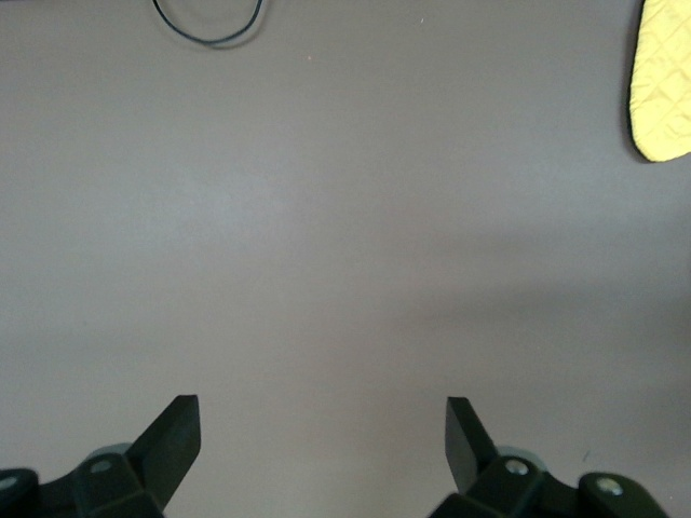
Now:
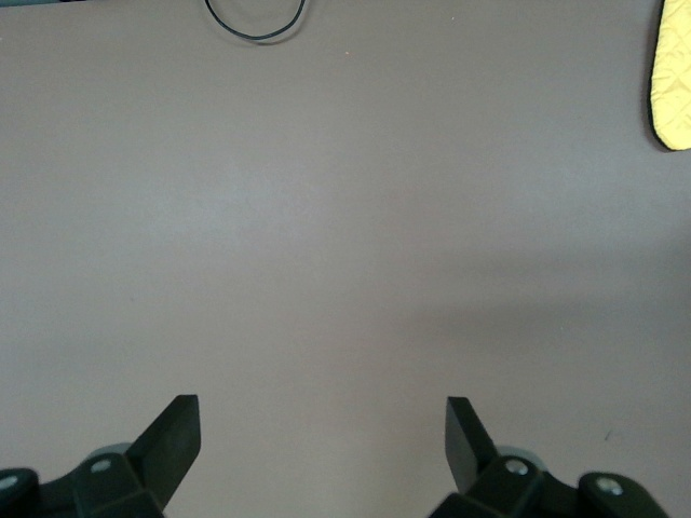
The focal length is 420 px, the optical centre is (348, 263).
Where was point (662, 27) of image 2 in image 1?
[641, 31]
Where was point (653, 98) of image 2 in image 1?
[632, 107]
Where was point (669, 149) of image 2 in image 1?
[649, 160]
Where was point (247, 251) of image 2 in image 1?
[207, 272]
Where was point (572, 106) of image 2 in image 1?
[549, 115]
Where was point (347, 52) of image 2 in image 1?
[309, 57]
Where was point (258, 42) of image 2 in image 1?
[213, 47]
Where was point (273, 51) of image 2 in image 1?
[230, 56]
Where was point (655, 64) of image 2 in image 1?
[635, 70]
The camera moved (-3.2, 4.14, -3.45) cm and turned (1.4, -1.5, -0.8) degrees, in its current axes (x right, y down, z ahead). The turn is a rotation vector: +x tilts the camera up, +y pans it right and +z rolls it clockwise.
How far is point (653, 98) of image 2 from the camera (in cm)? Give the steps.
Same point in image 1: (632, 107)
Lens distortion: small
With the camera's turn undone = (632, 107) rotated by (-1.4, 1.5, 0.8) degrees = (648, 120)
Shift in y = 120 - 98 = 22 px
Pixels from centre = 120 - 263 = -143 px
Depth = (focal length * move down - pixels from centre * move ahead) / shift = (420 * 4.14 - (-143) * (-3.45)) / 22 = (1738.8 - 493.35) / 22 = 1245.45 / 22 = 56.6 cm
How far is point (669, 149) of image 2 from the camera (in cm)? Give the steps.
Same point in image 1: (649, 160)
Lens distortion: small
With the camera's turn undone = (649, 160) rotated by (-1.4, 1.5, 0.8) degrees = (666, 173)
Shift in y = 173 - 149 = 24 px
Pixels from centre = 173 - 263 = -90 px
Depth = (focal length * move down - pixels from centre * move ahead) / shift = (420 * 4.14 - (-90) * (-3.45)) / 24 = (1738.8 - 310.5) / 24 = 1428.3 / 24 = 59.5 cm
